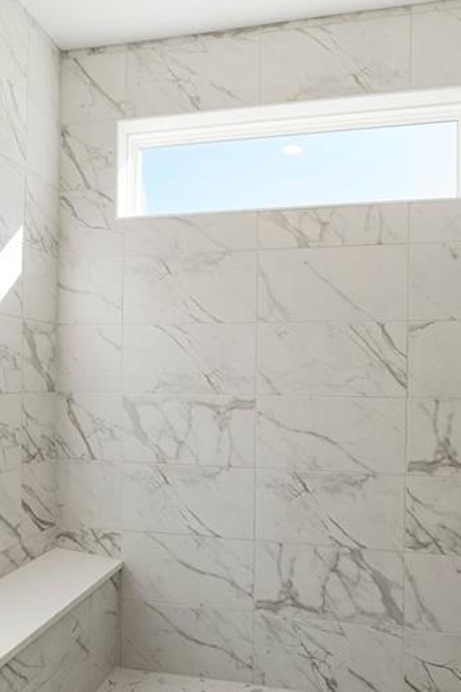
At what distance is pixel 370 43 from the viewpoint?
2012 millimetres

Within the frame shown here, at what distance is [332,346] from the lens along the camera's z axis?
1.93m

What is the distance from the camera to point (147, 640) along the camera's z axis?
202cm

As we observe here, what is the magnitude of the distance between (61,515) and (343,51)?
7.29 feet

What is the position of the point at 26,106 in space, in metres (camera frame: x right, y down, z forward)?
(-0.80, -0.93, 2.08)

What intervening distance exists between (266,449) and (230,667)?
2.97 feet

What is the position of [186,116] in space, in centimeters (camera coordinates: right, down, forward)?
(-18, -94, 218)

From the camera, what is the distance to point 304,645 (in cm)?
187

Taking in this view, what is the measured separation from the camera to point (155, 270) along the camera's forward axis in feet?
6.97

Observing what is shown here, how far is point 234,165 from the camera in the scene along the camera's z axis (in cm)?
222

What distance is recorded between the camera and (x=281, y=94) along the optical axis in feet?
6.82

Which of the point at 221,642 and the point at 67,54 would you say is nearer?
the point at 221,642

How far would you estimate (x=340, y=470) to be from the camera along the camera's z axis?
1888mm

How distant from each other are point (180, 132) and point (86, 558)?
1873mm

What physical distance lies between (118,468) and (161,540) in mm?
355

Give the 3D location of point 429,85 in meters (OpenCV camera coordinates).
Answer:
(0.75, -0.97, 1.95)

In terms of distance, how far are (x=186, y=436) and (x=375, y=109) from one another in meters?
1.52

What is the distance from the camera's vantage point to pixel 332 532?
1.88 m

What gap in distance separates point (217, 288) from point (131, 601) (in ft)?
4.49
